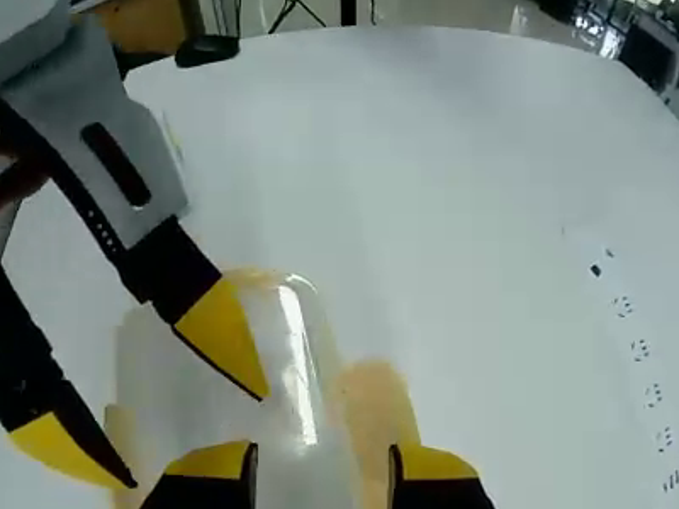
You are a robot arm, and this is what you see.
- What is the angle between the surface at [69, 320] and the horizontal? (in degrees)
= 0
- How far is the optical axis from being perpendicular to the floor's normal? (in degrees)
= 57
